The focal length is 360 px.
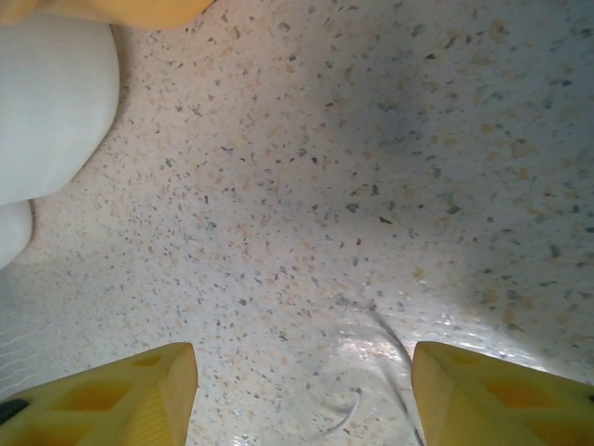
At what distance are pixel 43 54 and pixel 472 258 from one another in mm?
167

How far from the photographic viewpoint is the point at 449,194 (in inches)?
4.03

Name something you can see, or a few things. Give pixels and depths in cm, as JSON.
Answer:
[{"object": "white bowl", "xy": [46, 102], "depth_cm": 14.4}]

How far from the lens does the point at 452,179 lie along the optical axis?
10.1cm

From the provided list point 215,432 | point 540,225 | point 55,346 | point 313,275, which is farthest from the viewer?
point 55,346

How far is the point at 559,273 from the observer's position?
0.091m

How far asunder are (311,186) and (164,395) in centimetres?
8.0

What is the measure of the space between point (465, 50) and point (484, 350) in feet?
0.274

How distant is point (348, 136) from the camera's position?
4.59 inches

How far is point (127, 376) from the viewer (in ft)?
0.236

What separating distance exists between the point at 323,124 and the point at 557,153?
0.066 meters

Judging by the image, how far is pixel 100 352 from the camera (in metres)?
0.260

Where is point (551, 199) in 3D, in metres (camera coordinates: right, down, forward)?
(0.063, -0.007, 0.089)

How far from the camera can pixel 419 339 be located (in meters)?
0.116

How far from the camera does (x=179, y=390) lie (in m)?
0.082

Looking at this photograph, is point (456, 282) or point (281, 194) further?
point (281, 194)

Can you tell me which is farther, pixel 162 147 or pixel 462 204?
pixel 162 147

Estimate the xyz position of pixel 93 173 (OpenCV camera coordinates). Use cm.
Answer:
(-12.2, -3.2, 21.5)
